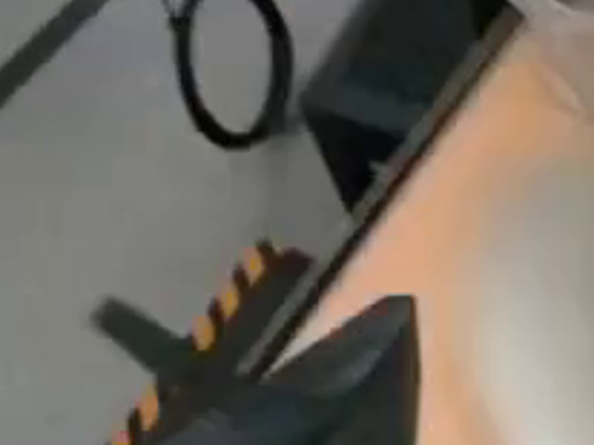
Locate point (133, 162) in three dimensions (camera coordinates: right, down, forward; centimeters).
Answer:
(-26.0, -10.3, 166.8)

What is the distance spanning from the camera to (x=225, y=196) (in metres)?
1.588

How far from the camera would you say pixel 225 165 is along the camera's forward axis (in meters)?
1.620

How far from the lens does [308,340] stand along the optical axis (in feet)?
1.477

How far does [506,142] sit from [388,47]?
1.574ft

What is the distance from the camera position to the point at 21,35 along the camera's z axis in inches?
74.10

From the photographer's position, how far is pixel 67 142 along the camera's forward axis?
172.8 cm

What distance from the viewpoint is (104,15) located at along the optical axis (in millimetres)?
1855

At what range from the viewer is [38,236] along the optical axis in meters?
1.645

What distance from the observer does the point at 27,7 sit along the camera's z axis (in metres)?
1.914

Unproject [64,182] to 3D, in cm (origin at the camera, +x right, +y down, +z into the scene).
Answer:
(-37.0, -7.0, 168.4)

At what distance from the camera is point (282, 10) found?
1.751 m

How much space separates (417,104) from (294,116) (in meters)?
0.740

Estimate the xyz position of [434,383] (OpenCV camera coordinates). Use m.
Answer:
(0.063, 0.073, 0.422)
